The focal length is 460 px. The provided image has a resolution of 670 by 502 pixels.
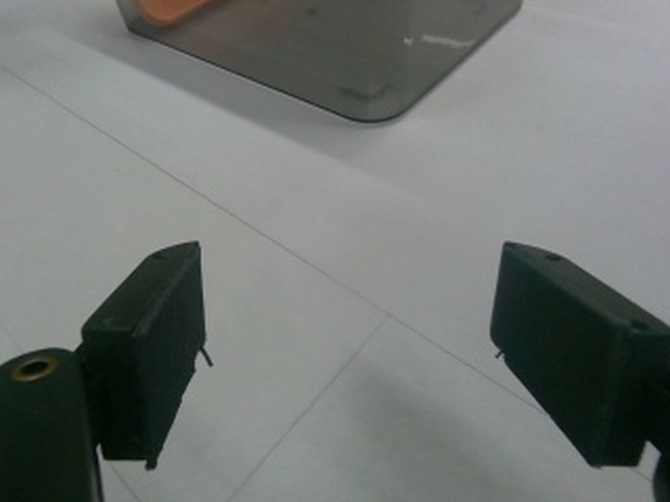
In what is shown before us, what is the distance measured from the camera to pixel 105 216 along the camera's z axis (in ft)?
0.642

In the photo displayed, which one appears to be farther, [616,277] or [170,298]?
[616,277]

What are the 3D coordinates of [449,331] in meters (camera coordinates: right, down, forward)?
(0.038, 0.027, 0.155)

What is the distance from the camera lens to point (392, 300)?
0.163 m

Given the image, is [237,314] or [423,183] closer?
[237,314]

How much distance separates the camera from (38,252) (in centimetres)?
18.4

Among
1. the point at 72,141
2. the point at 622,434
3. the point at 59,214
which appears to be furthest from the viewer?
the point at 72,141

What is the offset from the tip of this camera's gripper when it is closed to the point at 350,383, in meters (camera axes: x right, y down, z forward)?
(0.003, 0.036, 0.032)

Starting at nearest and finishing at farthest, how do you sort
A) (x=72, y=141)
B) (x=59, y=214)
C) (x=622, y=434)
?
(x=622, y=434), (x=59, y=214), (x=72, y=141)

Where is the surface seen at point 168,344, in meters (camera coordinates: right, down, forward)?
(-0.028, 0.016, 0.076)

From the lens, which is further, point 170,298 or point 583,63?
point 583,63

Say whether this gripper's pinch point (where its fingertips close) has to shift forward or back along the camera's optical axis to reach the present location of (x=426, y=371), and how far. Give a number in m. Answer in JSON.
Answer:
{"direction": "forward", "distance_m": 0.034}

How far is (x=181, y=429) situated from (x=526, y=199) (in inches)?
6.14

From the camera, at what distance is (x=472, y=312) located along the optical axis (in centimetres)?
15.9

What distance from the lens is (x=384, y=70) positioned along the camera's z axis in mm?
204

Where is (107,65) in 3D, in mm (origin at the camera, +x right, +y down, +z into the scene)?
(-143, -117, 277)

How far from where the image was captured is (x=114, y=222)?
7.60 inches

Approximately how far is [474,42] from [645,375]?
22.9cm

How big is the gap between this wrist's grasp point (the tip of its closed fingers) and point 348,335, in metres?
0.048

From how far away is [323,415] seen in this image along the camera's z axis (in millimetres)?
139

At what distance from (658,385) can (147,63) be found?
0.296m

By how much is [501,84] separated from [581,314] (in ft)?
0.645

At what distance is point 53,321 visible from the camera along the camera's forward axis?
0.535 feet

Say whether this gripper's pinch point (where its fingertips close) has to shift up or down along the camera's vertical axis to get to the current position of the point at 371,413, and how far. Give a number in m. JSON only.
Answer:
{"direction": "down", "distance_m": 0.043}

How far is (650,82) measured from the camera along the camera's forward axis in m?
0.237

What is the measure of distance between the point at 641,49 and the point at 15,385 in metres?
0.315

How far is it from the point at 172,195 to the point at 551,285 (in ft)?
0.544
